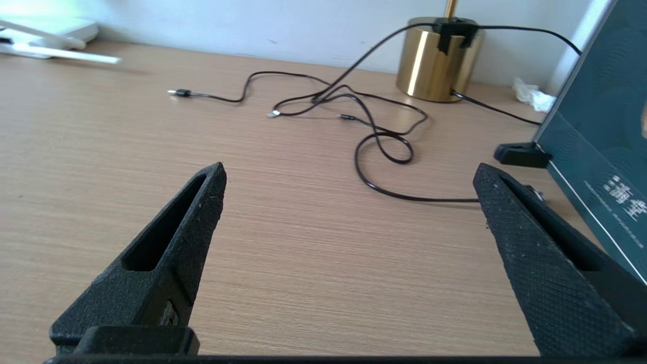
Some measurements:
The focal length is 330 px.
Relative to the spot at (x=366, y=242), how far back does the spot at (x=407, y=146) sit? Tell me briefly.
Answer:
My estimate is 12.3 cm.
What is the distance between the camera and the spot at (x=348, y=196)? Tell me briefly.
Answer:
About 33.2 cm.
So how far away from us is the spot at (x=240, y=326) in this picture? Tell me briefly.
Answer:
That's 21.8 cm.
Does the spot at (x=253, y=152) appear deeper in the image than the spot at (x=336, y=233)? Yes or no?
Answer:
yes
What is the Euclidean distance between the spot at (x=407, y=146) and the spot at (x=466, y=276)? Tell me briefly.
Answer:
roughly 18.9 cm
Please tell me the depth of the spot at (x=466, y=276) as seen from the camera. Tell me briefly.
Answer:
Estimated at 26.8 cm.
